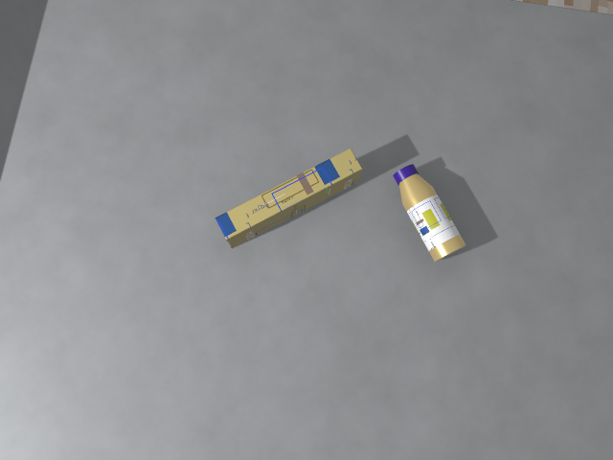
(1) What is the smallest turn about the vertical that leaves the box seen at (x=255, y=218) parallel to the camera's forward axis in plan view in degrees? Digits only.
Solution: 59
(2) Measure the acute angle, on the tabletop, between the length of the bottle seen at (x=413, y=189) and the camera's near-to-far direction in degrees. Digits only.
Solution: 30
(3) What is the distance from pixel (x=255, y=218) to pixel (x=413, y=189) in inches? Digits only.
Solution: 7.8
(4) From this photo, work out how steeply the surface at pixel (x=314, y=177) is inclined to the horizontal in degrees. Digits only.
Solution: 0
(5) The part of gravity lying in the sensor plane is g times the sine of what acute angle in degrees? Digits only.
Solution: 12
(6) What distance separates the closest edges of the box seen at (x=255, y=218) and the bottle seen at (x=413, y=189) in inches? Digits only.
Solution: 1.7
